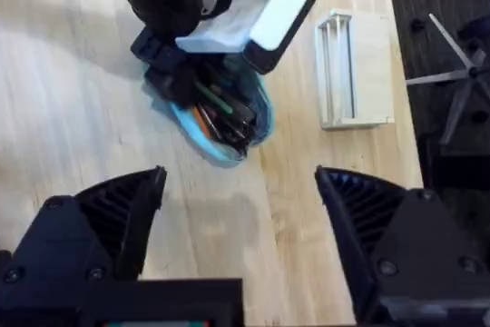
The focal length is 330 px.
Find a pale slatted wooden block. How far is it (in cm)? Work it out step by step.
Location: (354, 67)
Endpoints: (315, 69), (390, 68)
Size in the image = sqrt((390 - 315)^2 + (69 - 68)^2) = 75 px
Actual size: about 12.2 cm
Depth = focal length * actual size / size in the image = 330 * 12.2 / 75 = 53.7 cm
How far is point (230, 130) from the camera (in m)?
0.51
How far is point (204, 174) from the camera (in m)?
0.53
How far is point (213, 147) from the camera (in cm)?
50.3
